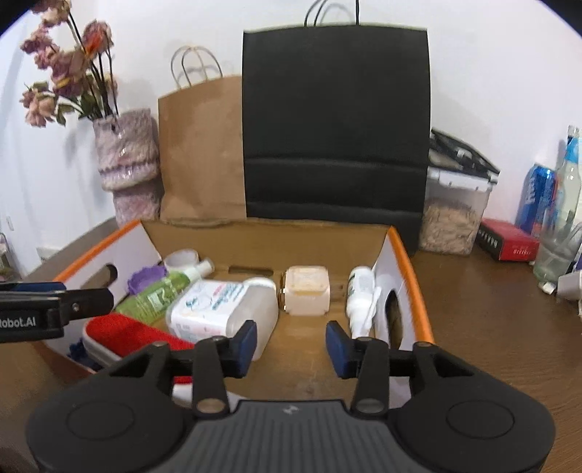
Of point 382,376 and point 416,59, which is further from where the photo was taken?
point 416,59

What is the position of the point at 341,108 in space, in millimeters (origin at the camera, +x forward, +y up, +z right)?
(300, 195, 62)

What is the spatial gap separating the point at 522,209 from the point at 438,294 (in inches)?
12.51

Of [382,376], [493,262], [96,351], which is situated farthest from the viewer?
[493,262]

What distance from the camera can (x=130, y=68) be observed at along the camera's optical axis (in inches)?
15.98

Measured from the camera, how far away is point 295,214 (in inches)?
15.09

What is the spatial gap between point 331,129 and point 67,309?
335mm

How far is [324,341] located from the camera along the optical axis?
0.23 meters

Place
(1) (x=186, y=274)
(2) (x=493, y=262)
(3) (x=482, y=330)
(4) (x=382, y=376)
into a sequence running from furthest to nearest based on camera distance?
(2) (x=493, y=262) → (1) (x=186, y=274) → (3) (x=482, y=330) → (4) (x=382, y=376)

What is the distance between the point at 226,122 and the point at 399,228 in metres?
0.31

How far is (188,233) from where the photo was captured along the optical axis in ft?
1.09

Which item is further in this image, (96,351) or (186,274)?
(186,274)

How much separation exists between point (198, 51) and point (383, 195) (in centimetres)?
43.5

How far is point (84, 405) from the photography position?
4.3cm

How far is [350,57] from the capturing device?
26.3cm

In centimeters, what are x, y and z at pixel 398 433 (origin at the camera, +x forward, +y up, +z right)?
(4.5, -3.6, 2.2)

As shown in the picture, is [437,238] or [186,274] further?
[437,238]

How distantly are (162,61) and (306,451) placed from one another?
0.63m

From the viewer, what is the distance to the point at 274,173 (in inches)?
14.34

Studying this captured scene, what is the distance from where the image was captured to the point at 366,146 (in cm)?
31.5

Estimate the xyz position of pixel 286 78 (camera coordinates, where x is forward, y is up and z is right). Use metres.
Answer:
(0.297, 0.242, -0.008)

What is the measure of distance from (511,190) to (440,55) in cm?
27.9

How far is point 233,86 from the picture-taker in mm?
354
